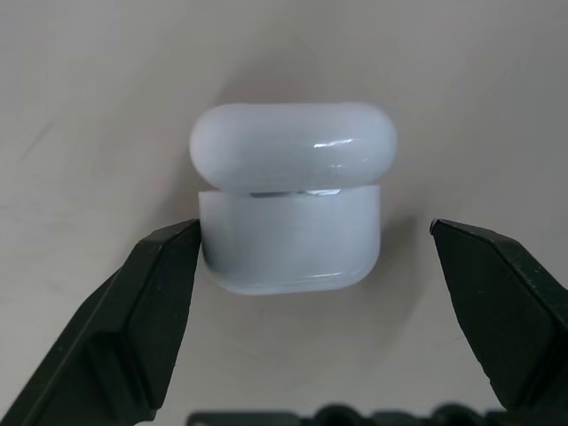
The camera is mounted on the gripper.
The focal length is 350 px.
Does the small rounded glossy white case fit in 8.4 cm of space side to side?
yes
